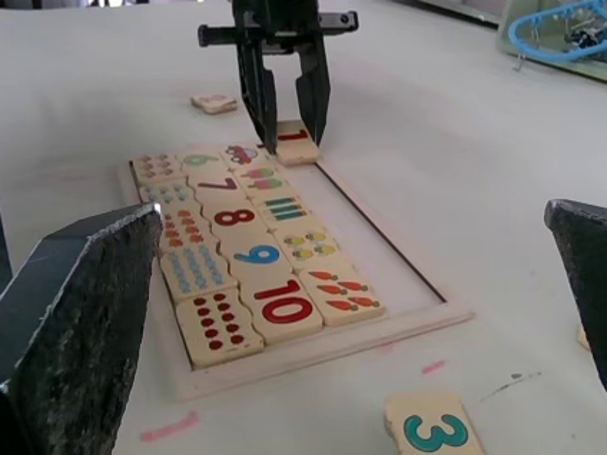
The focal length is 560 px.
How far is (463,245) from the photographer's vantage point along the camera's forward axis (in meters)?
0.29

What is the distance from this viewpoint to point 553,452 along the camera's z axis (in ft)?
0.62

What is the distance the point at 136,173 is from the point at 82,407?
281 mm

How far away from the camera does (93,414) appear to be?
0.240 feet

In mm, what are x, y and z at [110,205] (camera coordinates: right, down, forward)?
(-107, -12, 309)

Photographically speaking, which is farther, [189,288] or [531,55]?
[531,55]

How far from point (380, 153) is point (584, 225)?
292 millimetres

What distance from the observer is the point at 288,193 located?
321mm

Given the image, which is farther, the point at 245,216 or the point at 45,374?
the point at 245,216

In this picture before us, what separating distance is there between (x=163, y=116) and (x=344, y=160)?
0.15 m

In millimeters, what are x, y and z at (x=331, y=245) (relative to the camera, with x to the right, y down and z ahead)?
(14, 9, 280)

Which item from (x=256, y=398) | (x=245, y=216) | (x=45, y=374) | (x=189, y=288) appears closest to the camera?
(x=45, y=374)

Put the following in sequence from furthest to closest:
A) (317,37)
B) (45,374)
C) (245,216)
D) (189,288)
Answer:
(317,37)
(245,216)
(189,288)
(45,374)

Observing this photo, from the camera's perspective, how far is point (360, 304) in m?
0.24

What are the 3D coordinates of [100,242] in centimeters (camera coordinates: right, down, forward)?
(-2.8, 0.2, 7.6)

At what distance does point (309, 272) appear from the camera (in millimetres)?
259

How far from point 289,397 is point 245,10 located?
0.24 metres

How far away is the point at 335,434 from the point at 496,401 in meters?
0.06

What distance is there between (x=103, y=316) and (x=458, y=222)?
25.9 cm

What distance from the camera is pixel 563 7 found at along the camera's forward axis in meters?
0.58

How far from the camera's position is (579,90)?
19.88 inches

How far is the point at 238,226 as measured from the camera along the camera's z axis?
0.949 feet

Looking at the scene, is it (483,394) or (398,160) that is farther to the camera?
(398,160)
